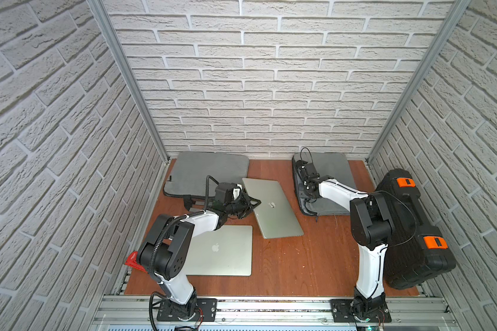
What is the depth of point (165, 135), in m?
1.155
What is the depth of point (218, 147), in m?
1.220
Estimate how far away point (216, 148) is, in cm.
122.6
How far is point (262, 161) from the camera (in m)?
1.218
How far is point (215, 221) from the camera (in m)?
0.681
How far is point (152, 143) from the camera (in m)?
1.130
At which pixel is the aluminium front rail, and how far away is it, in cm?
(106, 315), 74.3 cm
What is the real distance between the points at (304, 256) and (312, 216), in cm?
18.9
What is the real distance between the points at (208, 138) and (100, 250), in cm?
69.4
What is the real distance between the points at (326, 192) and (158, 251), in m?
0.530
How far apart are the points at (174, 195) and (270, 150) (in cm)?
56.9
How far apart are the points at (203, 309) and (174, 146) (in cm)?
83.9
